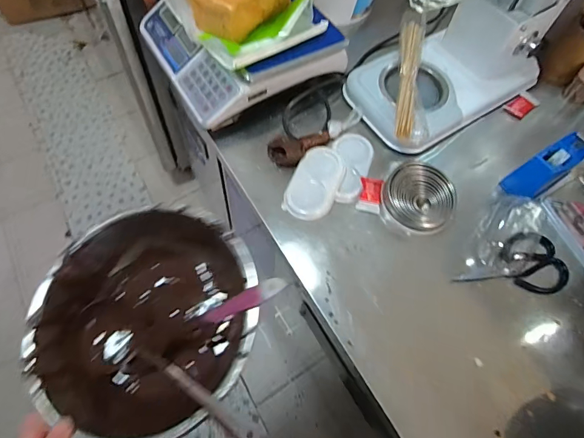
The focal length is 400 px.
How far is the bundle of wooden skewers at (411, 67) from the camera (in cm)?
79.4
